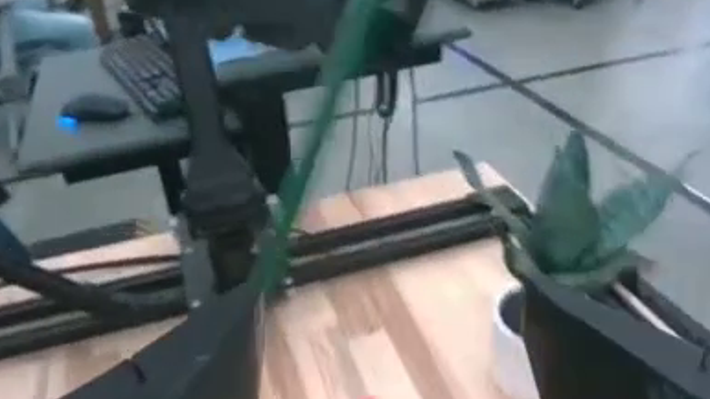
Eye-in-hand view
Who's closer to the camera, the surface at (52, 81) or the surface at (563, 79)?
A) the surface at (563, 79)
B) the surface at (52, 81)
B)
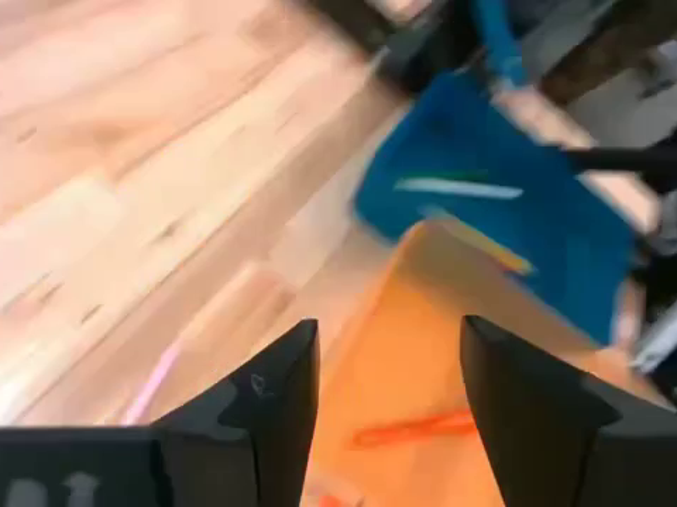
Who's closer to the camera, the surface at (491, 35) or the surface at (2, 317)?
A) the surface at (491, 35)
B) the surface at (2, 317)
B)
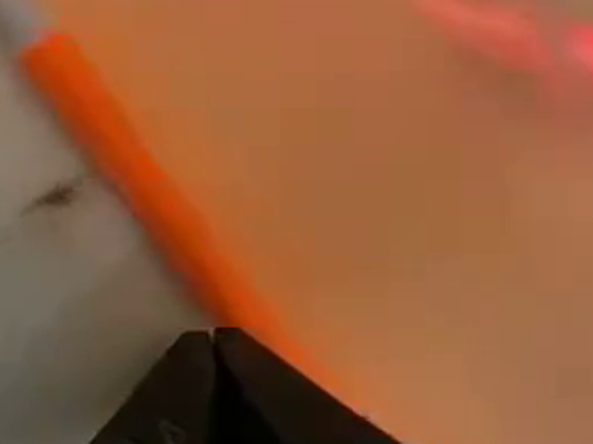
Who's closer to the camera, the surface at (326, 287) or the surface at (275, 383)?
A) the surface at (326, 287)
B) the surface at (275, 383)
B)
